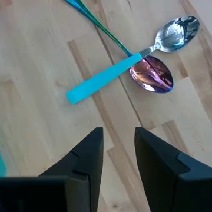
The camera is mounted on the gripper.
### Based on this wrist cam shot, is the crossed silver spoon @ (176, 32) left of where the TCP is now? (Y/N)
N.

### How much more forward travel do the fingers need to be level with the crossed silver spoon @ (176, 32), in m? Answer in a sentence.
The crossed silver spoon @ (176, 32) lies ahead of the gripper tips, along the gripper axis, by 0.177 m.

